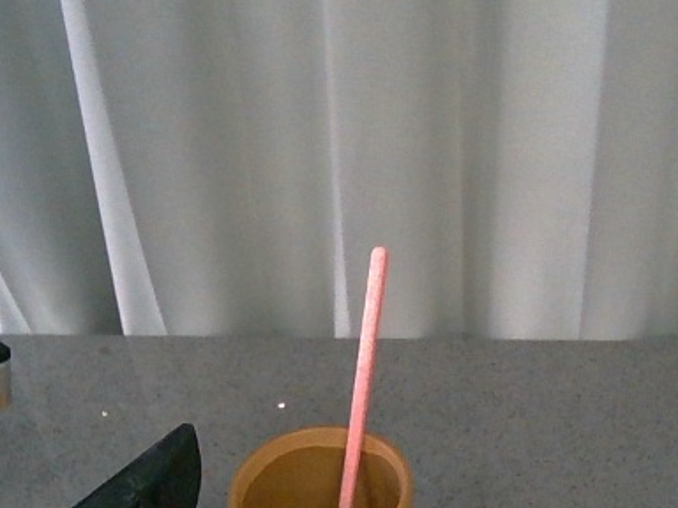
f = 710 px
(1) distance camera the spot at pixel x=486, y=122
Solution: 56.8 centimetres
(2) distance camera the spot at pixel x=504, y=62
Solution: 53.8 centimetres
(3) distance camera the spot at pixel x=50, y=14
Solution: 58.6 centimetres
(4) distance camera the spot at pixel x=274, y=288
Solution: 68.9 centimetres
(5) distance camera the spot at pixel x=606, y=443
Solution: 49.9 centimetres
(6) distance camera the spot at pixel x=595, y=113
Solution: 51.7 centimetres
